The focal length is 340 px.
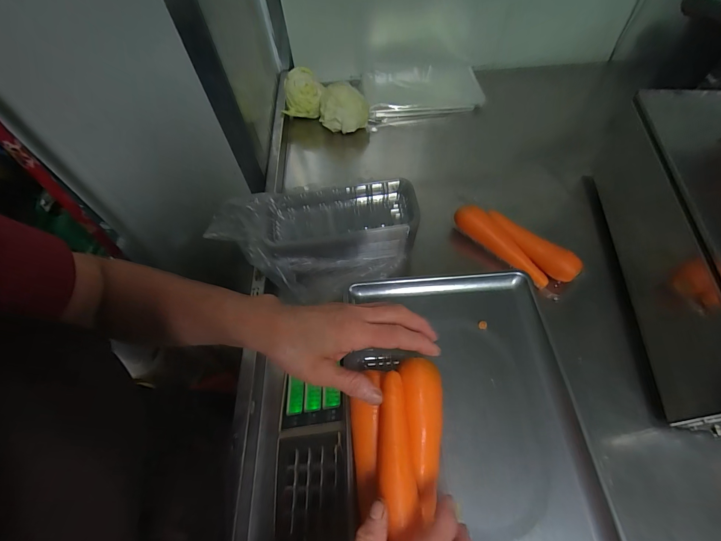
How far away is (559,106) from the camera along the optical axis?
0.924 m

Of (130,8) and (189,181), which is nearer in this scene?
(130,8)

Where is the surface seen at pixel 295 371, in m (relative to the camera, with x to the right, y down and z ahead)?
(-0.055, 0.086, 0.289)

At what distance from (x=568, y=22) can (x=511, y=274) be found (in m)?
1.186

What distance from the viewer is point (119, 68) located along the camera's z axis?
0.524 m

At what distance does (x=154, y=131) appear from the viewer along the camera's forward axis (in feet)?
1.982

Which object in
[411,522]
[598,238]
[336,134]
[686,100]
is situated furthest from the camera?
[336,134]

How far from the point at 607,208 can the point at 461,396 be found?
536mm

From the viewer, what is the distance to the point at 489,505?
326mm

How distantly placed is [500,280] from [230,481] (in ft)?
1.359

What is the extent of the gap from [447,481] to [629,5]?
140.7 centimetres

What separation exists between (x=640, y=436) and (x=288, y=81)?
3.058 feet

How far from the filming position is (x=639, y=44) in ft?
3.180

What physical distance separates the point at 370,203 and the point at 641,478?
0.526m

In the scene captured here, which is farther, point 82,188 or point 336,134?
point 336,134

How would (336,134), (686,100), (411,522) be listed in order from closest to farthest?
(411,522)
(686,100)
(336,134)

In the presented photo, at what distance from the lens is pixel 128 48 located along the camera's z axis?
502 mm

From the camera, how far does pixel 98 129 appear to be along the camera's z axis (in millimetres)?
589

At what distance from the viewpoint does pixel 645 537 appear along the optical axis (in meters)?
0.389

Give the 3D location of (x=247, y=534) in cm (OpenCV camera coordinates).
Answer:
(-13.7, 31.9, 41.0)

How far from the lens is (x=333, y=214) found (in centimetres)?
58.2

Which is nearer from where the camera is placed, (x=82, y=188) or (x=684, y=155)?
(x=684, y=155)

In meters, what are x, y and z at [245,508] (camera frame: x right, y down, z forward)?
(-0.143, 0.297, 0.423)
